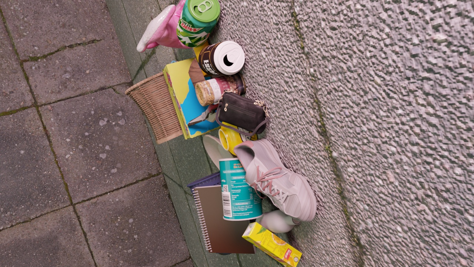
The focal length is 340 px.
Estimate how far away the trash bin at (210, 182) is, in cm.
111.9
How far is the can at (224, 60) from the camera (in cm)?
77.0
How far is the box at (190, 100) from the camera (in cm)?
99.1
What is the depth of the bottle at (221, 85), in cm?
78.4
